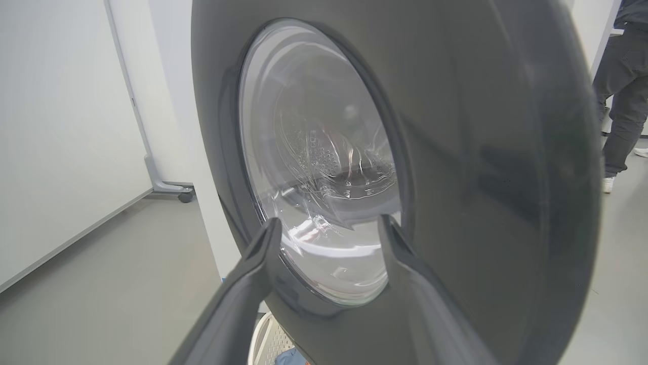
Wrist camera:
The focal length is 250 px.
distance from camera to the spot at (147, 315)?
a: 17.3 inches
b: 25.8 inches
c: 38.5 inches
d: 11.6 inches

b: 25.8 inches

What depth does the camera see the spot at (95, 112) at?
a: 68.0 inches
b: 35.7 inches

b: 35.7 inches

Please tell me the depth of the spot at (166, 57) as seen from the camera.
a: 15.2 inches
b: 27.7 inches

a: 15.2 inches

